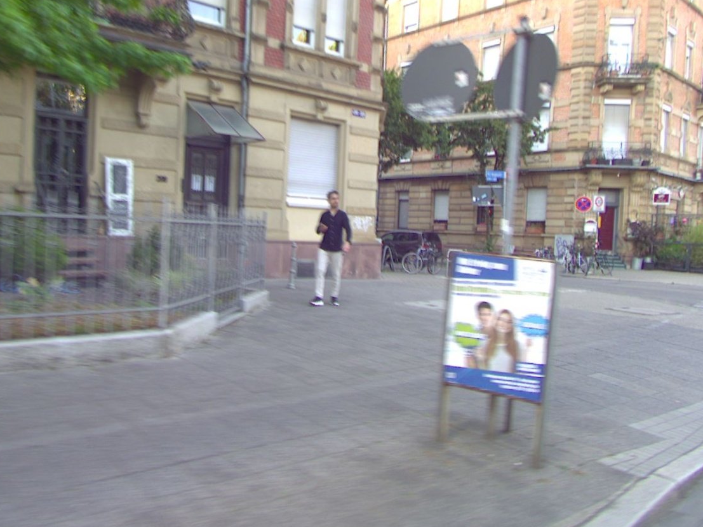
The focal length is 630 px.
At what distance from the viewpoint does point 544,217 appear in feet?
106

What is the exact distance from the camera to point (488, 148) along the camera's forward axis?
29.6 m

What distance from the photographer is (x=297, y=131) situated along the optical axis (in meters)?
14.5

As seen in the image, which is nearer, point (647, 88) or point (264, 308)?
point (264, 308)

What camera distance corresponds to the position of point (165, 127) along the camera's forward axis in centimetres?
1197

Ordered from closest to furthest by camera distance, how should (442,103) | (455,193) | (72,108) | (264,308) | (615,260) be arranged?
1. (442,103)
2. (264,308)
3. (72,108)
4. (615,260)
5. (455,193)

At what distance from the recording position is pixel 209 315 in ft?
22.6

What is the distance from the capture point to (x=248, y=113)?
13.2 metres

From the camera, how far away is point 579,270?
26.3 metres

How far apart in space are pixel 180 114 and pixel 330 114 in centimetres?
399

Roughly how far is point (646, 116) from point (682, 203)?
6470 mm

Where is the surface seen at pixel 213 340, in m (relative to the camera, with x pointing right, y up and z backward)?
(-1.46, -0.78, -6.57)

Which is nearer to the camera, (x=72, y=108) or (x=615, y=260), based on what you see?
(x=72, y=108)

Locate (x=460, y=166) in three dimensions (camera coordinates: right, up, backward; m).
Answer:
(5.68, 5.04, -34.99)

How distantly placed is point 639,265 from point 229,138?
22.6 meters

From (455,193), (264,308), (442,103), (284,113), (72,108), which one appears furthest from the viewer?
(455,193)

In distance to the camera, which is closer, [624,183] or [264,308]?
[264,308]

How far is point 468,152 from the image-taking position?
34.6 meters

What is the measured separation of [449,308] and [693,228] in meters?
29.2

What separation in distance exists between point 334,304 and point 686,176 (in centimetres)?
2943

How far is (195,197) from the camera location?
42.1 ft

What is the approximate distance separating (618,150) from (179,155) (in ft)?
79.0

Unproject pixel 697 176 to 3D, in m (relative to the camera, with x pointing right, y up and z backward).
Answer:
(17.19, 4.26, -34.68)
